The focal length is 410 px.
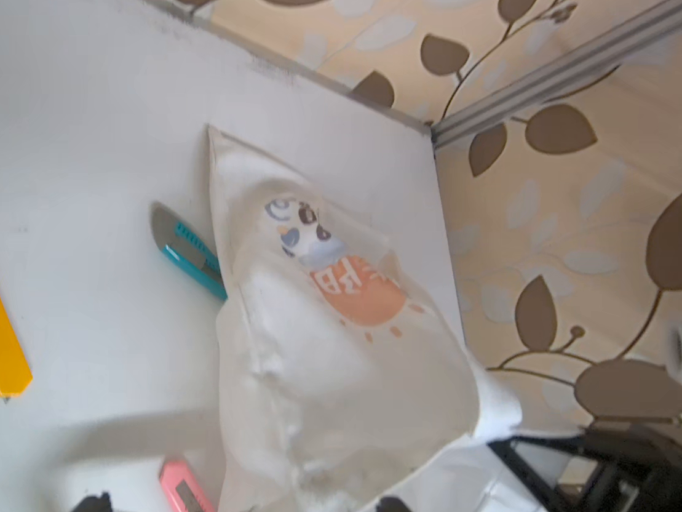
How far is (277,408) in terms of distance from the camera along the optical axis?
24.6 centimetres

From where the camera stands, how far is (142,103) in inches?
13.96

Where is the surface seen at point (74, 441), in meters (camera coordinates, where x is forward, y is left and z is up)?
(0.248, 0.186, -0.122)

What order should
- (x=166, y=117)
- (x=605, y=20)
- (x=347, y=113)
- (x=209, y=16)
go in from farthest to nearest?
1. (x=605, y=20)
2. (x=347, y=113)
3. (x=209, y=16)
4. (x=166, y=117)

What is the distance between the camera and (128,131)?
33.7 cm

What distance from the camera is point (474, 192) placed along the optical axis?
0.805 metres

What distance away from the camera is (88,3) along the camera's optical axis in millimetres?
335

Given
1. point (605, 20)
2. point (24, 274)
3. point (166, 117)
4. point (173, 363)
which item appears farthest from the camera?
point (605, 20)

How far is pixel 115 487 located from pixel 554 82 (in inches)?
29.98

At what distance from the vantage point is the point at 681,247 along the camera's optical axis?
0.634m

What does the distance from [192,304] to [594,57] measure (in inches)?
25.64

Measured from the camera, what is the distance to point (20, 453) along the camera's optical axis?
0.729 feet

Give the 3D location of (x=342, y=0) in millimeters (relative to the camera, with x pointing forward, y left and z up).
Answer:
(492, 5, 266)

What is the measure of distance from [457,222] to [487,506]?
573 mm

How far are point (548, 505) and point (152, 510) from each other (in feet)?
0.879

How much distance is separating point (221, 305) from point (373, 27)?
0.380 meters

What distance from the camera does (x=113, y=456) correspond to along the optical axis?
10.46 inches

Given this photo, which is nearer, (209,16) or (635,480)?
(635,480)

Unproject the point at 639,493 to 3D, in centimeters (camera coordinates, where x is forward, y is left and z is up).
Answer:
(26.7, -16.1, -12.5)

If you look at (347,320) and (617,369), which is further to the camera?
(617,369)

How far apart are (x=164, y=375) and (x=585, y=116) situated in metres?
0.689

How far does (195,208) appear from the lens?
14.61 inches

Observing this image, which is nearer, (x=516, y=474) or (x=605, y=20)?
(x=516, y=474)
